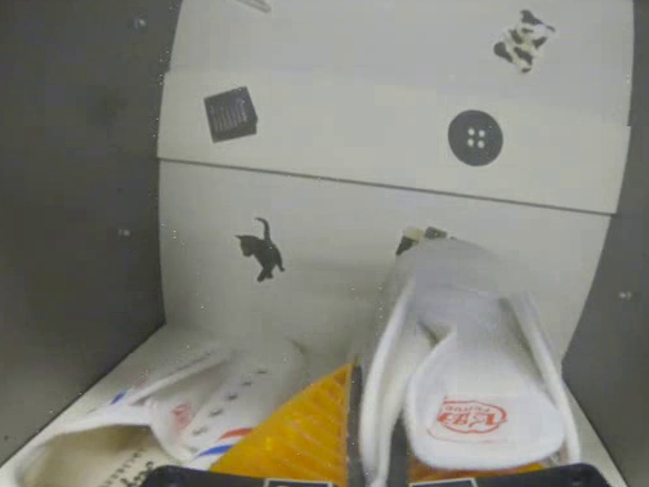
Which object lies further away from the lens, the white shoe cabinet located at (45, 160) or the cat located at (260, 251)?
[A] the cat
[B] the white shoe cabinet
[A]
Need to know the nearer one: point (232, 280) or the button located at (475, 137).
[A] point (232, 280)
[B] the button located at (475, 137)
[B]
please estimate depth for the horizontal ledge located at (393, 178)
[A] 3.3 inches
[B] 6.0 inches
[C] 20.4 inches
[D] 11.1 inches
[D]
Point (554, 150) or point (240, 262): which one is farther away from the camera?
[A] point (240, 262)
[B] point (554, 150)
[A]
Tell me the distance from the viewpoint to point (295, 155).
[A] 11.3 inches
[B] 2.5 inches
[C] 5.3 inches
[A]
